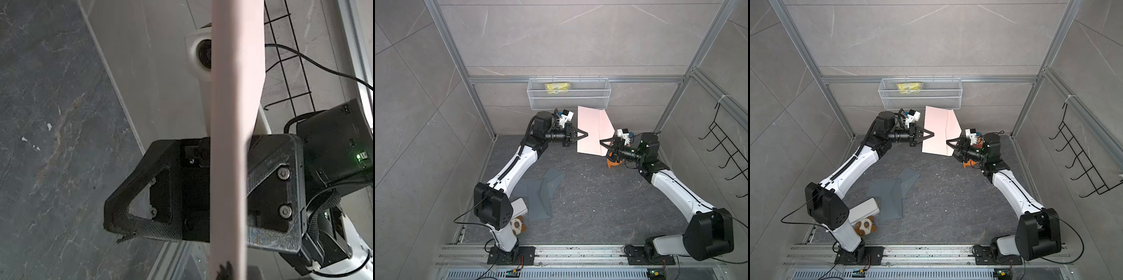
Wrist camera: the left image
the envelope located at (235, 21) distance from viewpoint (centimeters): 7.1
farther from viewpoint the surface at (215, 205) vs the surface at (335, 191): surface at (335, 191)
camera depth of the surface at (367, 172) (centimeters): 24.3
depth to the surface at (182, 176) (centimeters): 21.2
the surface at (223, 190) or the surface at (117, 130) farther away: surface at (117, 130)
